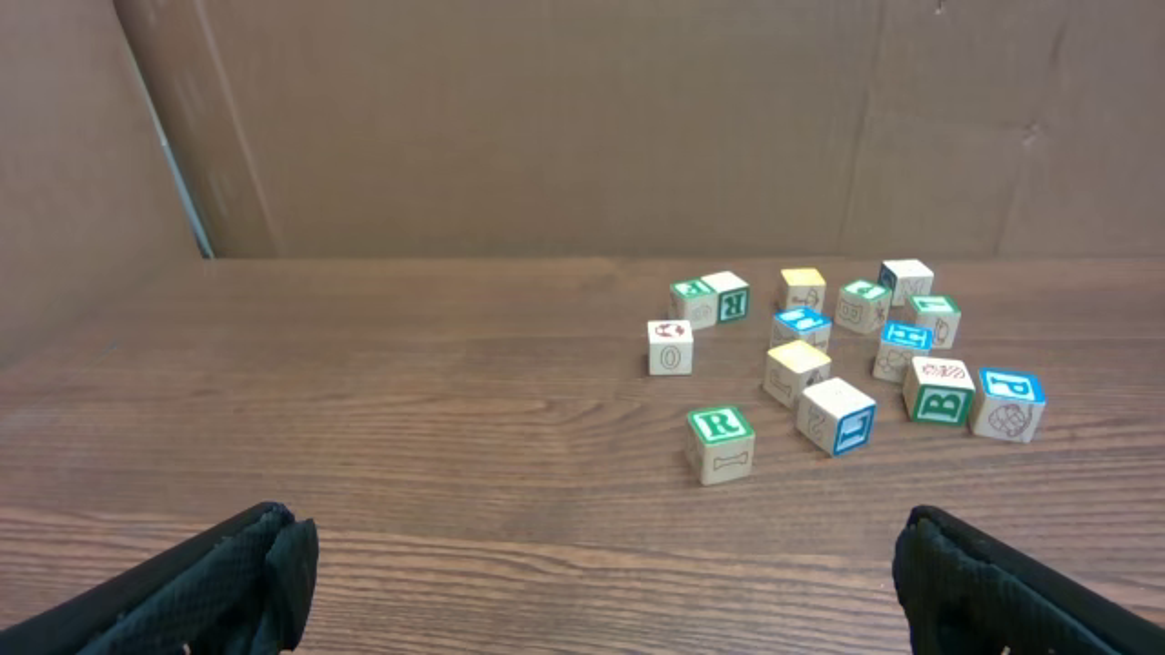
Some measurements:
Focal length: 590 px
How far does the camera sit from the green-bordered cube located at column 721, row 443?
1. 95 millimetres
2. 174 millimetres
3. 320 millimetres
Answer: 3. 320 millimetres
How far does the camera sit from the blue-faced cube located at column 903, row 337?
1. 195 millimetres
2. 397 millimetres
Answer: 2. 397 millimetres
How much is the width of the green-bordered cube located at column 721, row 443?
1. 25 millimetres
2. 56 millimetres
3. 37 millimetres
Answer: 3. 37 millimetres
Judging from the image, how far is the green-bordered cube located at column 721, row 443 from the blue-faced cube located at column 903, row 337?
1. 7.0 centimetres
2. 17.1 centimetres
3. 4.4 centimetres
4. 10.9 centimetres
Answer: 2. 17.1 centimetres
